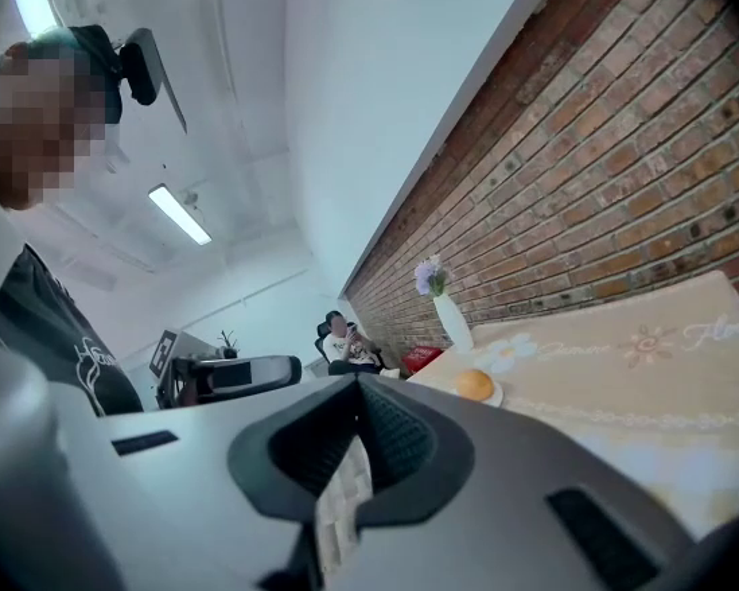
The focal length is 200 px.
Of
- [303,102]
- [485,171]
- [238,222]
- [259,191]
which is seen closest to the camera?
[485,171]

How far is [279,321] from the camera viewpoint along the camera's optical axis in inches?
125.86

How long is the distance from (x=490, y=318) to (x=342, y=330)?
1.42 m

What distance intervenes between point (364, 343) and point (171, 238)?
351.5 centimetres

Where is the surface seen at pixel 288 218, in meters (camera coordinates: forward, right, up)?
(3.472, -1.517, 1.432)

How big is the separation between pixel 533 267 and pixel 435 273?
0.38 m

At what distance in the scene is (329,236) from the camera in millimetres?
2147

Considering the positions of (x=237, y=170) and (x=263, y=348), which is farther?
(x=263, y=348)

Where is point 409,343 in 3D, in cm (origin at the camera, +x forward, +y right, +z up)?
(193.2, 38.7, -46.7)

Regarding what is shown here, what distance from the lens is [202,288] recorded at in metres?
2.94

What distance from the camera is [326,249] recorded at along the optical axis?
252.2 cm

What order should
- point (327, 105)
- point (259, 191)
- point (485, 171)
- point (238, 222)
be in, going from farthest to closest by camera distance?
point (238, 222)
point (259, 191)
point (327, 105)
point (485, 171)

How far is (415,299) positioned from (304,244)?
2801 millimetres

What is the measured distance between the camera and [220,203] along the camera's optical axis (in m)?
2.27

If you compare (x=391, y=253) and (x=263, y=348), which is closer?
(x=391, y=253)

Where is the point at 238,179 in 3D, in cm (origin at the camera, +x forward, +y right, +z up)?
(206.1, -167.3, 146.4)

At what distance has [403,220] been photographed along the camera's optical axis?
1159 mm

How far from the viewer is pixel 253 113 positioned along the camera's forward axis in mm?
1354

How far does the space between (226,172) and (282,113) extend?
1.00 meters

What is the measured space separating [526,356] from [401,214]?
38.23 inches

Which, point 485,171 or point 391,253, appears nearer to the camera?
point 485,171

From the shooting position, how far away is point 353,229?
1491mm

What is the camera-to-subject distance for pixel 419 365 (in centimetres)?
143.6
